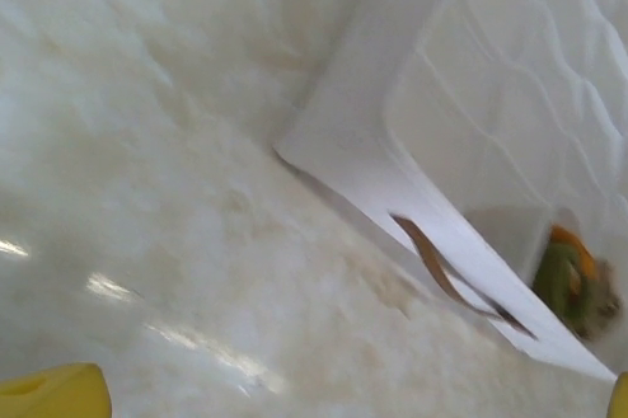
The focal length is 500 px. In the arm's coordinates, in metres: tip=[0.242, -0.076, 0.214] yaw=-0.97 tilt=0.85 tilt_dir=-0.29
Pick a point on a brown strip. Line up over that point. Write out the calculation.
Brown strip: at (430, 253)
Spot straight below the gripper: (85, 290)
Gap right in the image ≈ 0.187 m
Gap up in the image ≈ 0.018 m
Image right, in the arm's axes = (cos(yaw), sin(yaw)) = (cos(-0.97), sin(-0.97)) = (0.565, -0.825)
Image up, in the arm's axes = (-sin(yaw), cos(yaw)) = (0.825, 0.565)
Move = gap right × image right + gap up × image up = 0.187 × (0.565, -0.825) + 0.018 × (0.825, 0.565) = (0.121, -0.144) m
Target = tip + move = (0.242, -0.076) + (0.121, -0.144) = (0.363, -0.220) m
Length of the move = √(0.121² + (-0.144)²) = 0.188 m
Lined up already (within 0.02 m)? 0.188 ≥ 0.02, so no
